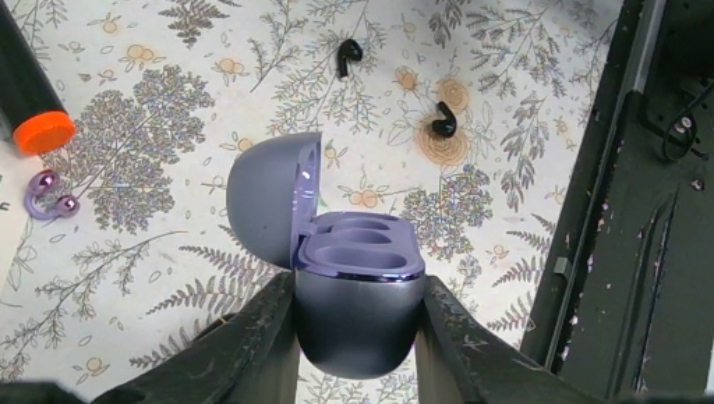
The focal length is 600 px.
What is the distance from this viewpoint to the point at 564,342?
0.424m

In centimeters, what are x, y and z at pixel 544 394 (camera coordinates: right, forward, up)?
(2.4, 7.5, -2.4)

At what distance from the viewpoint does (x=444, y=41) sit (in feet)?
1.579

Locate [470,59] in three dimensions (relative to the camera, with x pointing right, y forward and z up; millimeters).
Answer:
(92, 484, 115)

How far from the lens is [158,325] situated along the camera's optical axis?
0.351m

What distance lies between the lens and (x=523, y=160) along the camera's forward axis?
0.465 metres

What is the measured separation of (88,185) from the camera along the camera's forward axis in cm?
36.6

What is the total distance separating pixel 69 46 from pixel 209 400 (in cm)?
38.2

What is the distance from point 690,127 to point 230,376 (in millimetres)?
539

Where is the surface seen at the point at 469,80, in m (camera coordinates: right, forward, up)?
(0.089, 0.476, 0.096)

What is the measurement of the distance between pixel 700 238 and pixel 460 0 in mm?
280

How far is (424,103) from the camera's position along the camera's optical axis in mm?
456

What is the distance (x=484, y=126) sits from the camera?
0.466 metres

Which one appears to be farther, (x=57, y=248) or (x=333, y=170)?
(x=333, y=170)

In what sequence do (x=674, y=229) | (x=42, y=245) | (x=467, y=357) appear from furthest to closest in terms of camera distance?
(x=674, y=229) > (x=42, y=245) > (x=467, y=357)

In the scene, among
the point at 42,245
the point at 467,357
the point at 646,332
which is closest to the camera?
the point at 467,357

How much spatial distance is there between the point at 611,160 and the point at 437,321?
0.434 metres

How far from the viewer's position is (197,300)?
362mm

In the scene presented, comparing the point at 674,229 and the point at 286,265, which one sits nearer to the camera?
the point at 286,265

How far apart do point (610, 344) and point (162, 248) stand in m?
0.320

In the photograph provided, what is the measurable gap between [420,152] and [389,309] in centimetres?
33.0

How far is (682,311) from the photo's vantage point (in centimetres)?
45.9
